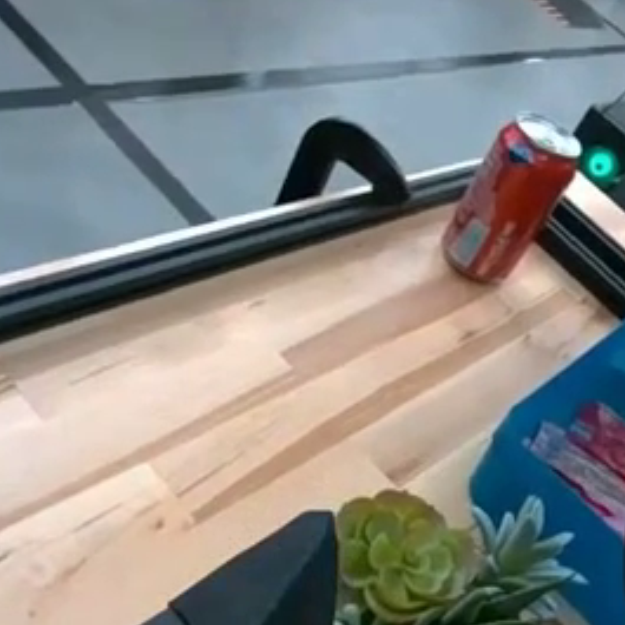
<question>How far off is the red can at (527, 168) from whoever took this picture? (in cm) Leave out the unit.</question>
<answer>55.2</answer>
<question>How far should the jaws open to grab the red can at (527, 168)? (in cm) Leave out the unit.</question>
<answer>6.1</answer>
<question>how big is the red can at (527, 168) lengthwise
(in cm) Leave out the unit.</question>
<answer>13.2</answer>
